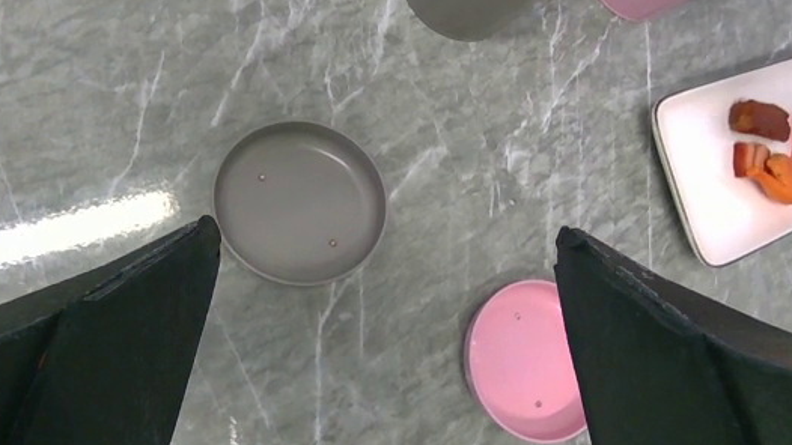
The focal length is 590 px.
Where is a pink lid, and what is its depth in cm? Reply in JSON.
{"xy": [520, 370], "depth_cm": 43.4}
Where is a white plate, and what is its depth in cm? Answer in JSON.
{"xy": [731, 220], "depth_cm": 52.8}
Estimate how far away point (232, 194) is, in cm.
38.1
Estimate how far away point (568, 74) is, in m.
0.506
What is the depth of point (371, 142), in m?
0.430
